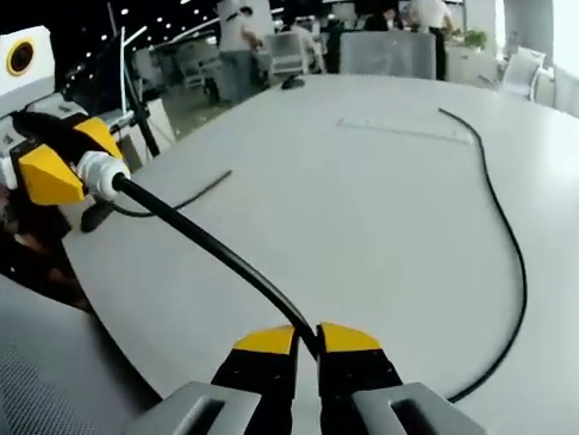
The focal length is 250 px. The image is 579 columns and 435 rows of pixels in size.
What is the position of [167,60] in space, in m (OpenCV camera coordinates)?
(-2.611, -3.239, 4.071)

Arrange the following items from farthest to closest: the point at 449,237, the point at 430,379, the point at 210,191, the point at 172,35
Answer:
1. the point at 172,35
2. the point at 210,191
3. the point at 449,237
4. the point at 430,379

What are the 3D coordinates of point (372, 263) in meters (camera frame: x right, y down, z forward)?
(0.086, 0.049, 0.251)

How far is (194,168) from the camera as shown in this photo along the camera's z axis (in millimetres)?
507

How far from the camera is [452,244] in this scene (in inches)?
9.54

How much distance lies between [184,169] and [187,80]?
183.84 inches

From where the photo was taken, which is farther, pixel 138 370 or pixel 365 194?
pixel 365 194

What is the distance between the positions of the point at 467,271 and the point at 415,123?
40.2 centimetres

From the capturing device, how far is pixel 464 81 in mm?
2235

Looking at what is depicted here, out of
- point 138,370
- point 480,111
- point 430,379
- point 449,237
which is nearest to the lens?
point 430,379

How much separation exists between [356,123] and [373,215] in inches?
12.40

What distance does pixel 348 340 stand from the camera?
0.288ft

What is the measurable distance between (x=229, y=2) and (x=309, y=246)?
5.293 m

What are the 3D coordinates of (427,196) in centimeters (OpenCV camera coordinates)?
(18.9, -2.8, 31.0)

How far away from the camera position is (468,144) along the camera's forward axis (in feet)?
1.281

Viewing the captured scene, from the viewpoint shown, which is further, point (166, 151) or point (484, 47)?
point (484, 47)

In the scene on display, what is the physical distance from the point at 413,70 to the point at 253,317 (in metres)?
1.103

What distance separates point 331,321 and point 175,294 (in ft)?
0.589

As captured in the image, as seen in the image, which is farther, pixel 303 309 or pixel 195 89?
pixel 195 89

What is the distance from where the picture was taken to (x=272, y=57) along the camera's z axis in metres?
2.582

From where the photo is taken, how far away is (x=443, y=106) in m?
0.559

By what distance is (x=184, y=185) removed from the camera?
462mm

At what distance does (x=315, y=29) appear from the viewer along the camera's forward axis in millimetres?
2785
